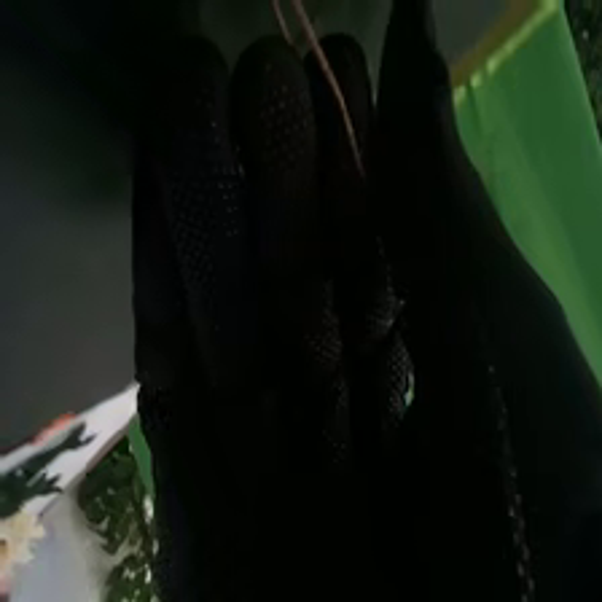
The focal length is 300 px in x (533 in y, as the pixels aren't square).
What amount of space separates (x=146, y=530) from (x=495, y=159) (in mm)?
3256

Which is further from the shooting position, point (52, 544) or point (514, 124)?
point (52, 544)

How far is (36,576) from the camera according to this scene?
2.465 m

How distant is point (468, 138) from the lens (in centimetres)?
115.9

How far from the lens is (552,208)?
1.140 m

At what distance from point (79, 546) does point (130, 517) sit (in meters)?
0.400

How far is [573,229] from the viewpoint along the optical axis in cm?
113.3

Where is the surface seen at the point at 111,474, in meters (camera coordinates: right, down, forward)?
(-1.792, 0.918, 2.804)

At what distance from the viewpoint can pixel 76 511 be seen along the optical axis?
8.809ft

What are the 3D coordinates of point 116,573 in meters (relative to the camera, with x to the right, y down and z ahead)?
(-1.742, 1.439, 2.801)

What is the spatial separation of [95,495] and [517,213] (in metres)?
3.388

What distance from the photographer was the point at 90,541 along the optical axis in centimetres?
271.8

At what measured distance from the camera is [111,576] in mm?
2778

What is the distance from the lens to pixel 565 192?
112.7cm

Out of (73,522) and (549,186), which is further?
(73,522)

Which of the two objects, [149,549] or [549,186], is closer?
[549,186]

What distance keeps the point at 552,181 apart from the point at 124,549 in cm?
351.1
